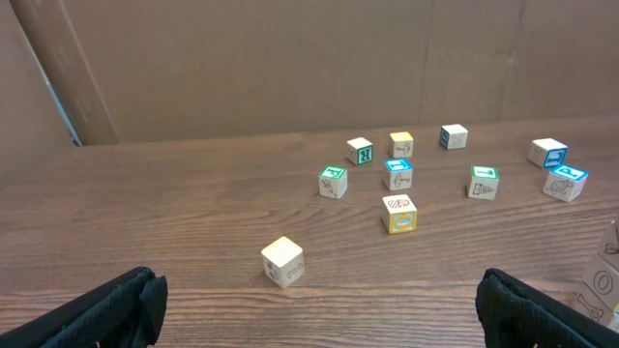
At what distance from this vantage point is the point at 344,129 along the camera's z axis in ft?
2.08

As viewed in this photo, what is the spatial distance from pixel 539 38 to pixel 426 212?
39.2 cm

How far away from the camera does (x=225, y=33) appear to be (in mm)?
561

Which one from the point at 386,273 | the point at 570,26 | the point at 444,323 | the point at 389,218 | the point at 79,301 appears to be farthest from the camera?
the point at 570,26

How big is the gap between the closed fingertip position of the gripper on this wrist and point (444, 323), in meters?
0.22

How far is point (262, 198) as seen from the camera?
17.17 inches

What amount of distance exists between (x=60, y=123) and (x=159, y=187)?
1.284ft

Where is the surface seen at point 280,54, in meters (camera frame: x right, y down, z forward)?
(-0.056, -0.220, 0.571)

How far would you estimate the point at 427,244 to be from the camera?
336 mm

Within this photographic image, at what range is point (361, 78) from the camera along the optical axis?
580mm

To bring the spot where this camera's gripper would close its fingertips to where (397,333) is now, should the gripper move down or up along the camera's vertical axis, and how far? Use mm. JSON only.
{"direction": "down", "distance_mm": 95}

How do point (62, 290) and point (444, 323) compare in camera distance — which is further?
point (62, 290)

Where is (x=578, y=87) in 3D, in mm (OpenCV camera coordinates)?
(480, -158, 556)

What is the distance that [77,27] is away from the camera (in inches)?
22.84

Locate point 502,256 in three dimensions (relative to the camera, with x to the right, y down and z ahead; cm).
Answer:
(19.2, 8.1, 31.2)

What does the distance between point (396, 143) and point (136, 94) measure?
20.56 inches

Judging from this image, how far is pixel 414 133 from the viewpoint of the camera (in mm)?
581

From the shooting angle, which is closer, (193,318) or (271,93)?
(193,318)

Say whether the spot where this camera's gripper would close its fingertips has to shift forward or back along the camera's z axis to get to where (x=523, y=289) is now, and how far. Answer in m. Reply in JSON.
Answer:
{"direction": "back", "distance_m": 0.018}

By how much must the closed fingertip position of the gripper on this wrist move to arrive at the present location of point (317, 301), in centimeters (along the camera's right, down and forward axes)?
(0.7, 8.1, 19.0)

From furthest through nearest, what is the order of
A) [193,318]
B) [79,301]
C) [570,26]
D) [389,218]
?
1. [570,26]
2. [389,218]
3. [193,318]
4. [79,301]

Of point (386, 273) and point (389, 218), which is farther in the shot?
point (389, 218)

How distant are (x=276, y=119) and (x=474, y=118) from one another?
38.6 cm

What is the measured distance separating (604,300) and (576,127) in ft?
1.47

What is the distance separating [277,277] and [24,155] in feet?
2.03

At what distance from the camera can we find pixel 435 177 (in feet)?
1.47

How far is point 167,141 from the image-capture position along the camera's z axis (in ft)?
2.23
